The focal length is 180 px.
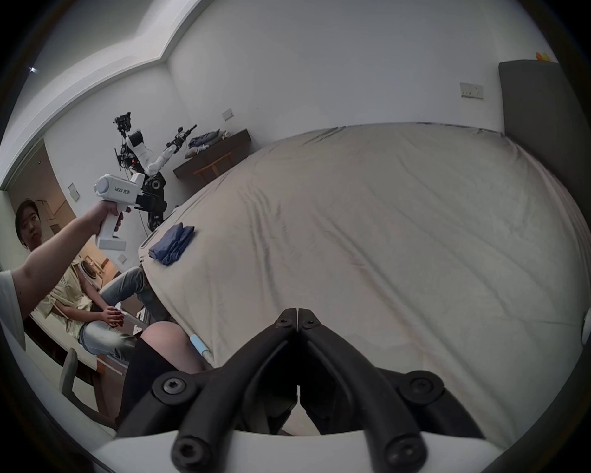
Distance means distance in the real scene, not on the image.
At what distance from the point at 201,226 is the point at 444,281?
732 millimetres

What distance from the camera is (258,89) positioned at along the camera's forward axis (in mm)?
1227

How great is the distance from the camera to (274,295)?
293mm

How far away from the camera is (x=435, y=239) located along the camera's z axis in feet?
0.832

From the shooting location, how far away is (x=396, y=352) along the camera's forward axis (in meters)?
0.162

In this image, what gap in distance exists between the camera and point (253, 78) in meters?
1.156

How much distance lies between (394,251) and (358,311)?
0.399 feet

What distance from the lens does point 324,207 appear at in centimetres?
43.9

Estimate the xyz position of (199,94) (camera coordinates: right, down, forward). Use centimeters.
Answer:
(-113.3, -166.1, 147.3)

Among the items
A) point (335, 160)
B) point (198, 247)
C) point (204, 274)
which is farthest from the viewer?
point (335, 160)

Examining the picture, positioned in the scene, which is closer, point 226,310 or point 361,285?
point 361,285

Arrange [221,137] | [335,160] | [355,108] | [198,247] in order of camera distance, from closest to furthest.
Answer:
[198,247], [335,160], [355,108], [221,137]

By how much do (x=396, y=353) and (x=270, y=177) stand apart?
764mm

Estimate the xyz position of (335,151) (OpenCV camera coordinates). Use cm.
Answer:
(18.3, -39.1, 76.0)

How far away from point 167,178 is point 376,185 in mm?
2391

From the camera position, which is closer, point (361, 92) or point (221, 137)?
point (361, 92)

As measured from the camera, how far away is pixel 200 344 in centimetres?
23.8

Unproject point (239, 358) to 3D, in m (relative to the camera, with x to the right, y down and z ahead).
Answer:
(-0.022, 0.049, 0.059)

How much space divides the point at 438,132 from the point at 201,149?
1.824 m

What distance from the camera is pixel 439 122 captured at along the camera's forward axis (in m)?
0.767

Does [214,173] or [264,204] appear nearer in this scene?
[264,204]

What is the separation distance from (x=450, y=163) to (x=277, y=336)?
66.4cm

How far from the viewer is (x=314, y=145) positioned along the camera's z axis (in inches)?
38.19
